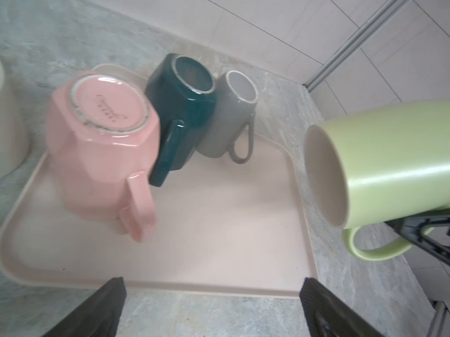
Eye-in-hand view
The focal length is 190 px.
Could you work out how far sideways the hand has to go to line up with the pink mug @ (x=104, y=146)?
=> left by 6.6 cm
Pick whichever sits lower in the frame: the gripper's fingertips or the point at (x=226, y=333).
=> the point at (x=226, y=333)
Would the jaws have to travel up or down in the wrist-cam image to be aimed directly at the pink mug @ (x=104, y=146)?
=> up
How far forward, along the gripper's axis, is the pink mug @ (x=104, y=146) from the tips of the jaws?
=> 5.2 cm
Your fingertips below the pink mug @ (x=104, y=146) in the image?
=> yes
